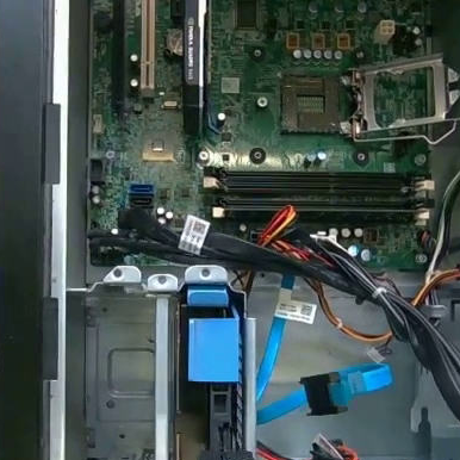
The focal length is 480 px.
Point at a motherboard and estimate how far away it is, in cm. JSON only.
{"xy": [225, 100], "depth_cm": 34.1}
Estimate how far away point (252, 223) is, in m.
0.34
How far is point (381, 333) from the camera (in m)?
0.35
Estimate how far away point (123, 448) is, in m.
0.35
